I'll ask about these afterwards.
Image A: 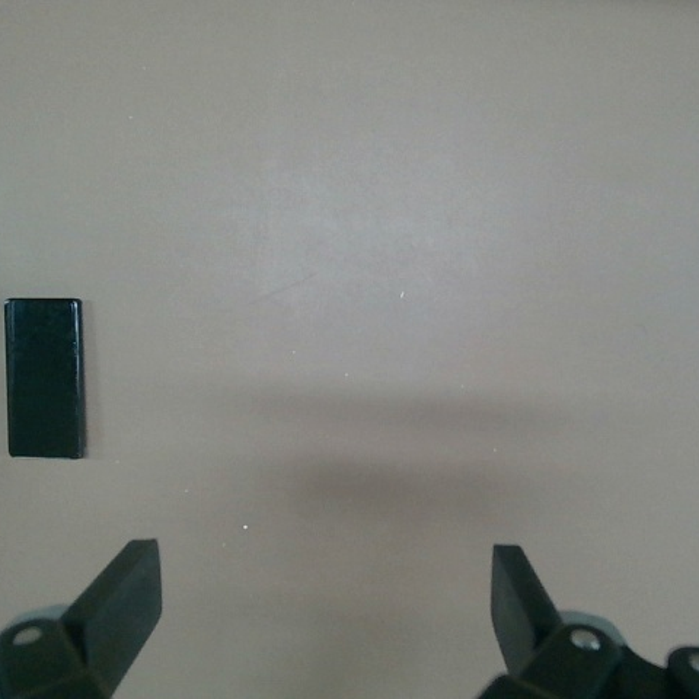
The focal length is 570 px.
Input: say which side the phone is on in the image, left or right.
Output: left
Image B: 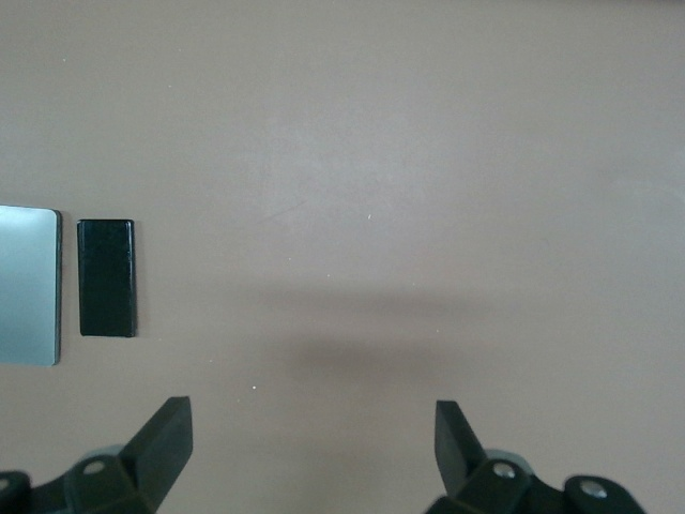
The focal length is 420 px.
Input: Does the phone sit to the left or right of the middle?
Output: left
